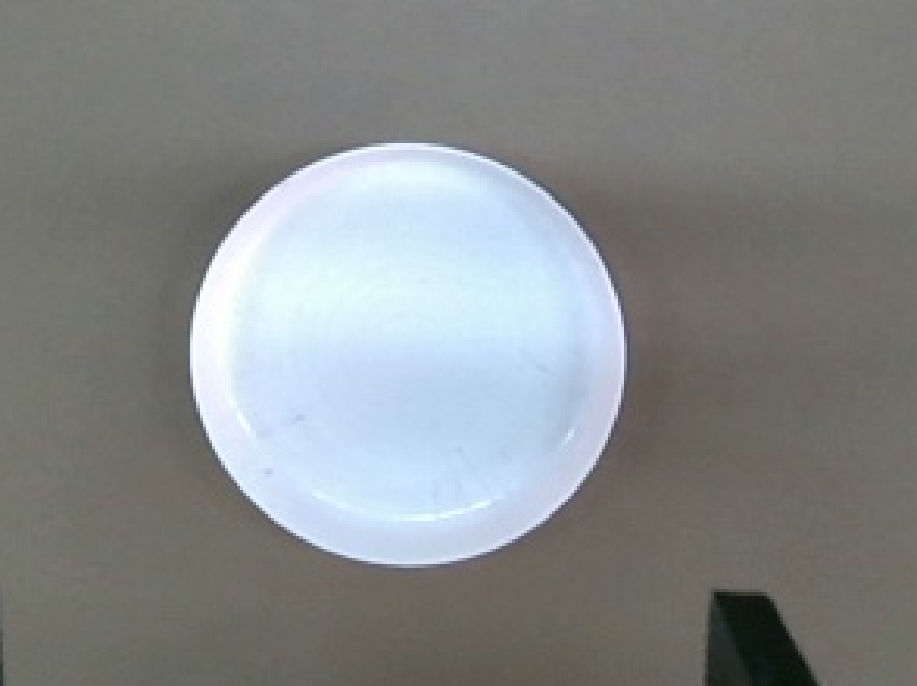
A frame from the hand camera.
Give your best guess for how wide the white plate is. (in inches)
About 7.3 inches.
